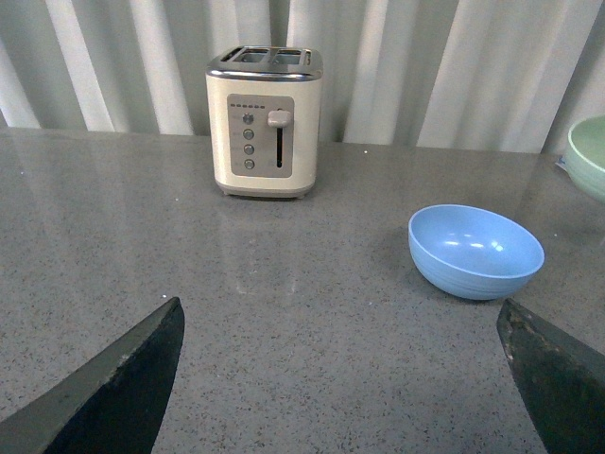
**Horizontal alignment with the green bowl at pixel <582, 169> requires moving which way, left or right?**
right

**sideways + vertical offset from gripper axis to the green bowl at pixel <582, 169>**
right: 25.9 cm; down: 5.7 cm

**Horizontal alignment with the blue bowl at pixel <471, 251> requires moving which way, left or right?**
right

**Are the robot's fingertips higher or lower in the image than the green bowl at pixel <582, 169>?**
lower

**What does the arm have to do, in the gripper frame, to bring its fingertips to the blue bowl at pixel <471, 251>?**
right: 18.8 cm; down: 16.8 cm; forward: 29.0 cm

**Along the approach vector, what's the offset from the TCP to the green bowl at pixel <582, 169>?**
around 26.1 cm

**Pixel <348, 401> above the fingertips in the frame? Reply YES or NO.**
NO

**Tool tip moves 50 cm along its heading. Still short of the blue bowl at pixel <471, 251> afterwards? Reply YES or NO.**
NO

